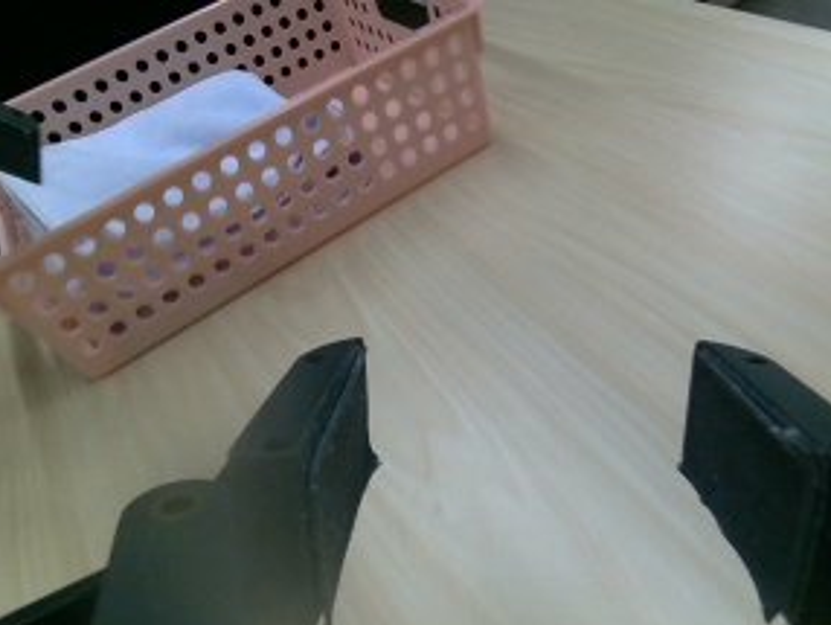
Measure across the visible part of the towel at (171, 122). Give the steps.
True size ≈ 16.7 cm
Edge pixels: (18, 204), (257, 78)
Apparent size = sqrt((257 - 18)^2 + (204 - 78)^2) = 270 px
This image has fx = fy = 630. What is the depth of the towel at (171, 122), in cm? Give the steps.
Depth = focal length * true size / apparent size = 630 * 16.7 / 270 = 39.0 cm
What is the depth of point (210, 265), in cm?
33.1
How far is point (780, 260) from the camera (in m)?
0.28
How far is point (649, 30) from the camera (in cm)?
44.5
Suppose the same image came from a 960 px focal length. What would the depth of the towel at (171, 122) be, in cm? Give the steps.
Depth = focal length * true size / apparent size = 960 * 16.7 / 270 = 59.4 cm
